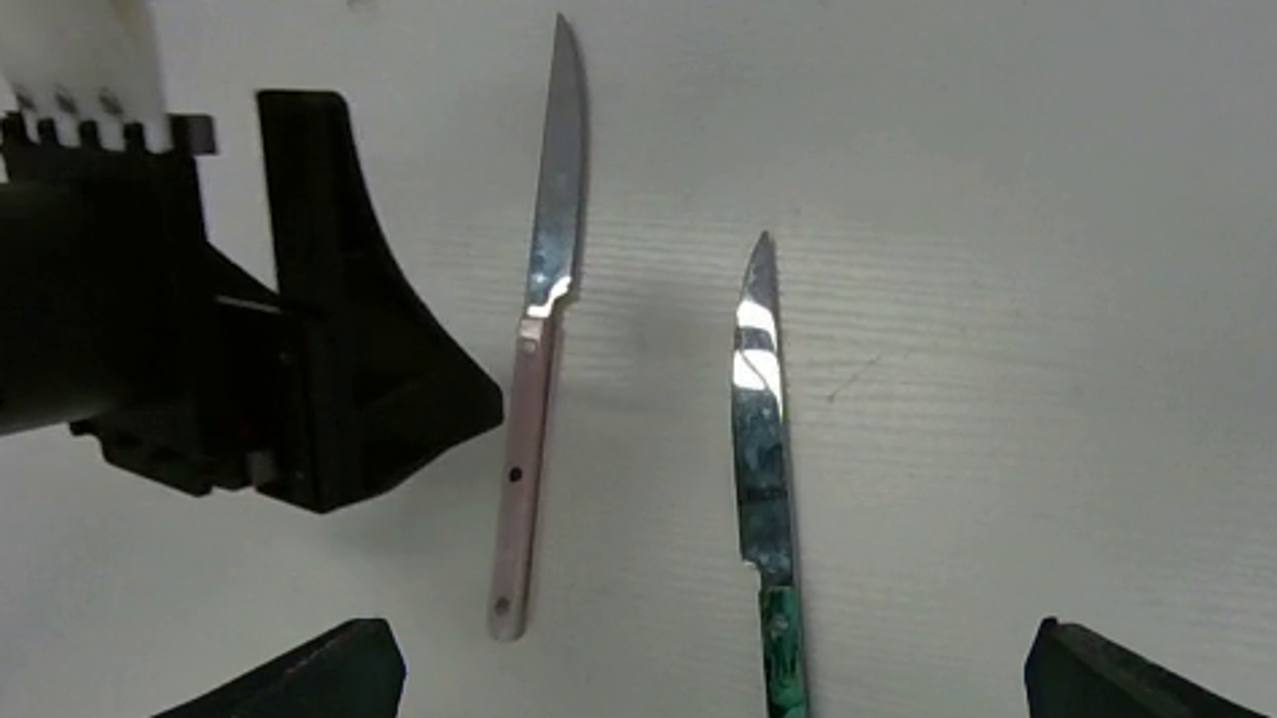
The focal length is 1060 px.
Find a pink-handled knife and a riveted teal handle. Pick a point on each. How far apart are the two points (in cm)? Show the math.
Pink-handled knife: pixel (557, 243), depth ~ 38.3 cm
Riveted teal handle: pixel (783, 622), depth ~ 32.9 cm
Offset in the image plane ~ 15.2 cm
Depth offset = 38.3 - 32.9 = 5.4 cm
Distance = sqrt(offset in the image plane**2 + depth offset**2) = sqrt(15.2**2 + 5.4**2) = 16.1 cm
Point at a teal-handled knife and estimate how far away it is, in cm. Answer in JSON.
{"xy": [759, 391], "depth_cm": 34.9}
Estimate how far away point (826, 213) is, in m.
0.35
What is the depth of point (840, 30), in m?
0.36
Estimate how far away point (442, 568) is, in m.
0.38
